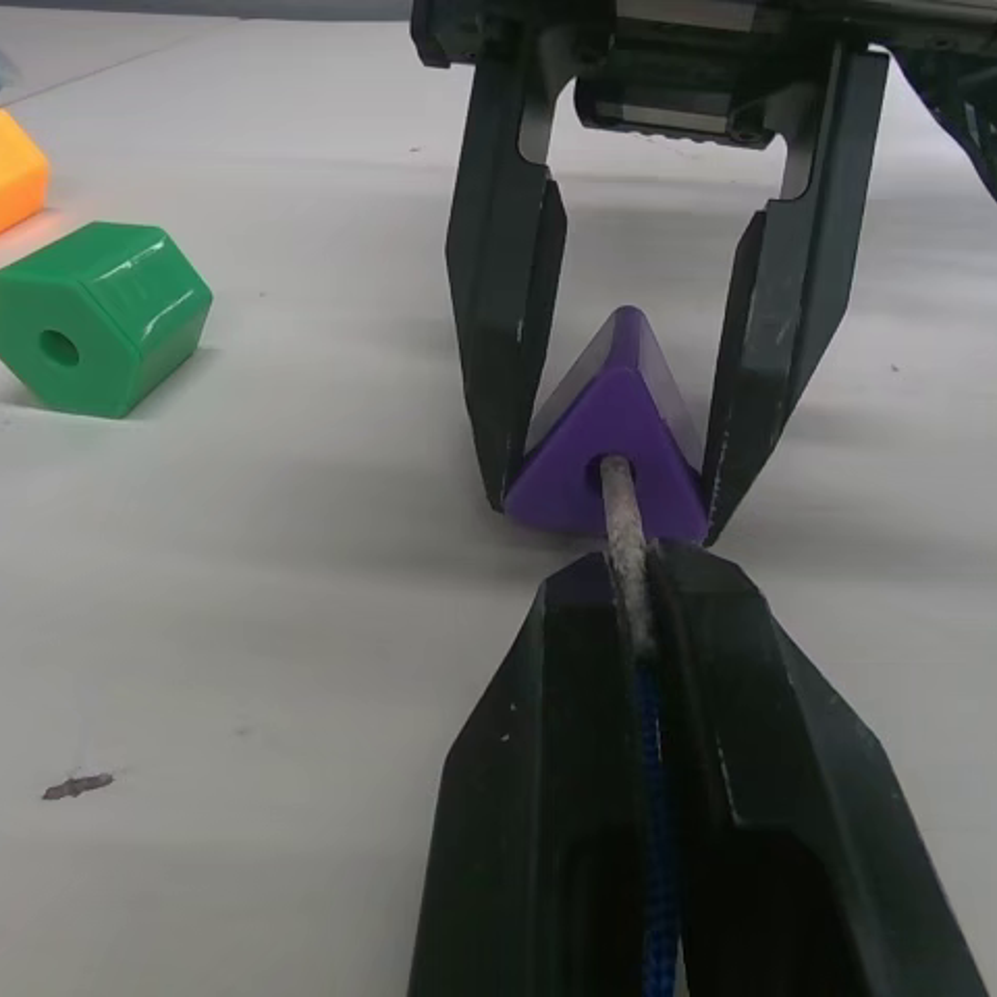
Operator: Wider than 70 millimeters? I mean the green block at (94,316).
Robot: No
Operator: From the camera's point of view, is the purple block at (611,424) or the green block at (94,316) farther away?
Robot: The green block
